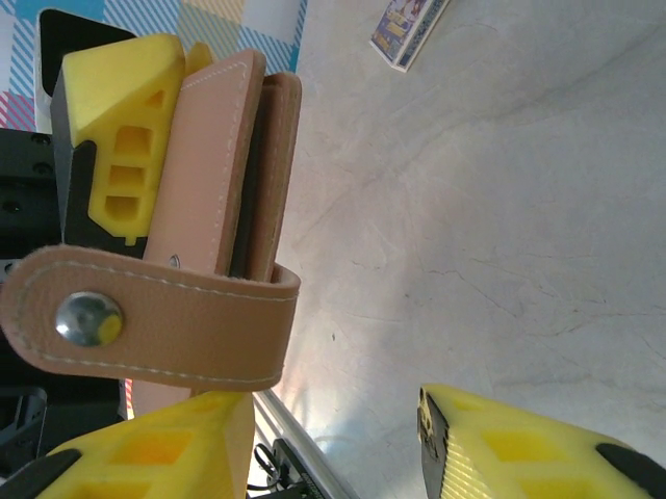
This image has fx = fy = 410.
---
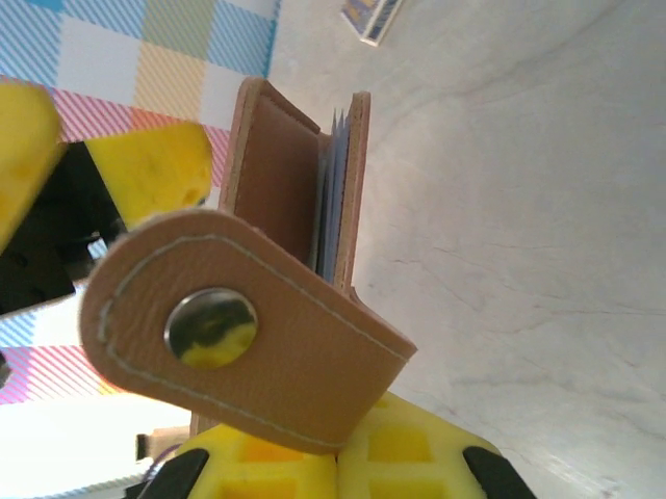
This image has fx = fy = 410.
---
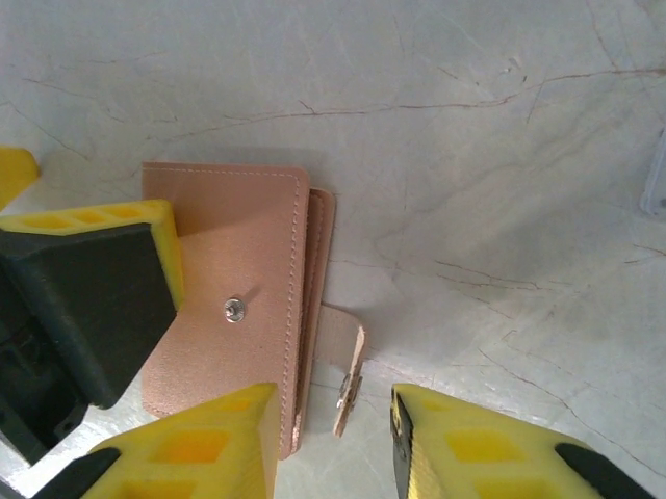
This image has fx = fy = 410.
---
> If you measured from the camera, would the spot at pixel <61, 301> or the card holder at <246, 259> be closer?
spot at pixel <61, 301>
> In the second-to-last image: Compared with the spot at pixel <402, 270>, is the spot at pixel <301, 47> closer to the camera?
no
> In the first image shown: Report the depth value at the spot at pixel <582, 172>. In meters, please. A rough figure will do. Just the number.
0.24
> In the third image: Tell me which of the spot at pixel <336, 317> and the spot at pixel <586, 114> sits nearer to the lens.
spot at pixel <586, 114>
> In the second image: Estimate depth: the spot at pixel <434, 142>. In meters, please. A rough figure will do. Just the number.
0.29
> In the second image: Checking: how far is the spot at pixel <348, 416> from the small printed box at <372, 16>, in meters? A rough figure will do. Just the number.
0.36
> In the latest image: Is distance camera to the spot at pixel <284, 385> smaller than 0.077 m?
no
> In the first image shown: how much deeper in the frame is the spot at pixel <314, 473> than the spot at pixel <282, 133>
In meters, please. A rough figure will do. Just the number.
0.37
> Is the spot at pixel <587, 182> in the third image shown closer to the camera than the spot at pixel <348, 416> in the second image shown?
no
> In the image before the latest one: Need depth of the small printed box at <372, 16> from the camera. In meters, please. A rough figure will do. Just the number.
0.34
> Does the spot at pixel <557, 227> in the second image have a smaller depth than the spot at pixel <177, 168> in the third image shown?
no
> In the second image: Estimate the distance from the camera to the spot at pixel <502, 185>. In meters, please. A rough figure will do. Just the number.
0.24
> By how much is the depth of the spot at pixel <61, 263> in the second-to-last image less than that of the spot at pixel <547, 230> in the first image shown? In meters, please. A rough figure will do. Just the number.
0.08
